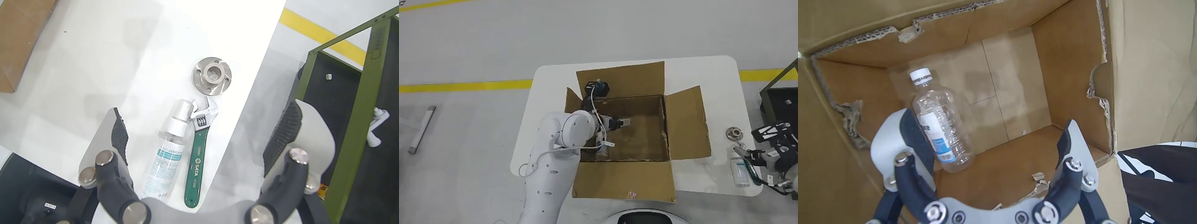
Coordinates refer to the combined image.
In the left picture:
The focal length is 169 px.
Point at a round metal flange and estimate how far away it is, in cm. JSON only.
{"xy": [212, 74], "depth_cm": 24.6}
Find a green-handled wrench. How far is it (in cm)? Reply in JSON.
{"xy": [197, 155], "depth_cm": 23.4}
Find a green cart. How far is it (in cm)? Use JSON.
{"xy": [359, 131], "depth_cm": 43.2}
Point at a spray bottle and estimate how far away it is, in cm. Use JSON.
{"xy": [170, 152], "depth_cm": 20.5}
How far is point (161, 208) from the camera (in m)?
0.061
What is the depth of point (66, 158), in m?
0.231
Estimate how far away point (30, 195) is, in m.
0.484
